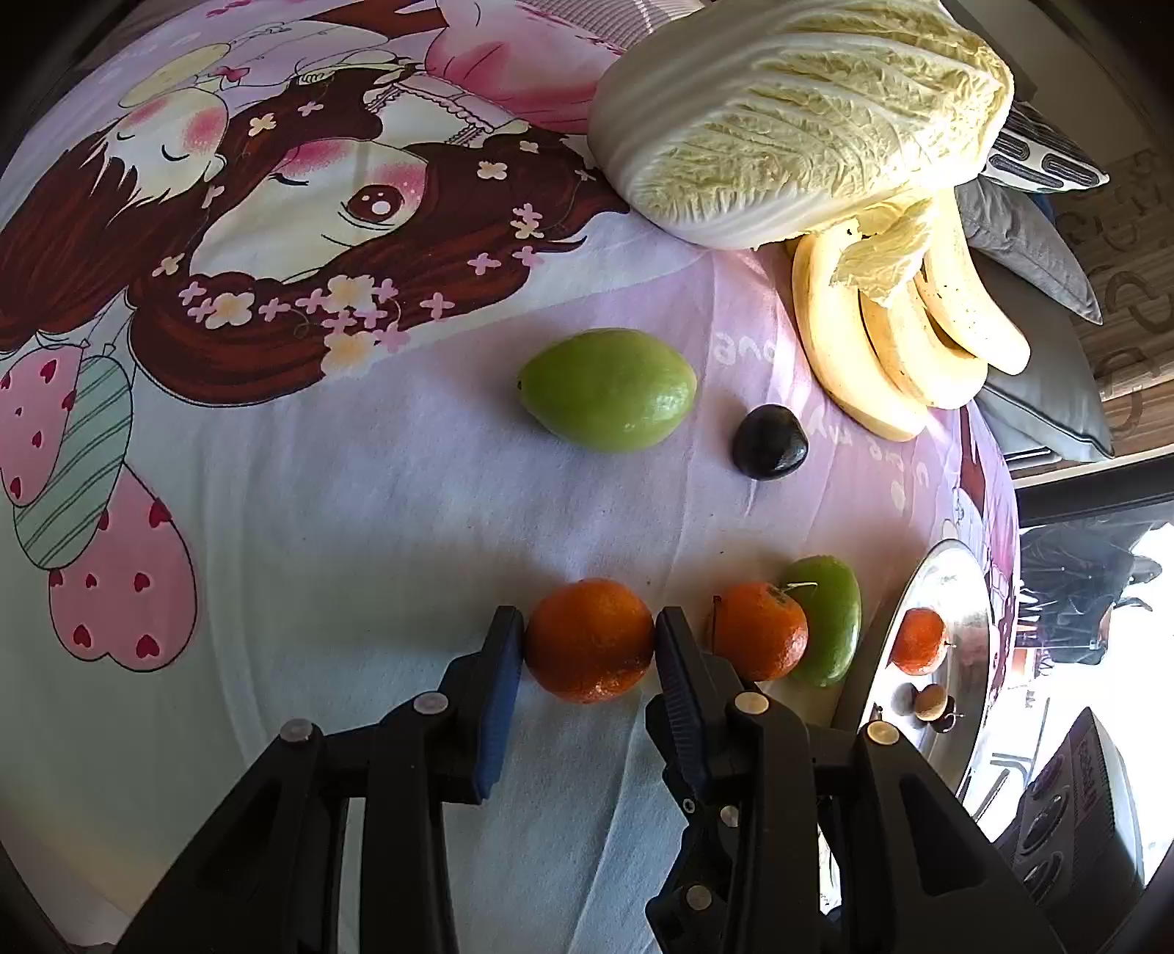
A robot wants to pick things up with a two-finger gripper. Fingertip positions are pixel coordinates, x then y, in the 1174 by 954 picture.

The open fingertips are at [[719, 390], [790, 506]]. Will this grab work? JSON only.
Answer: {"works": true}

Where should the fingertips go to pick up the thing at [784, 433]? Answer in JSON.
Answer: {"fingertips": [[694, 400], [817, 482]]}

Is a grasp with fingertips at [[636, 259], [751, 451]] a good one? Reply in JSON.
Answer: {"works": false, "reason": "misses"}

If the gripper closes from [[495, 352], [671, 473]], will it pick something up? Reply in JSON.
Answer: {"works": true}

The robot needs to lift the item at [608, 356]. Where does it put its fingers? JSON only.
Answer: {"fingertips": [[598, 324], [598, 486]]}

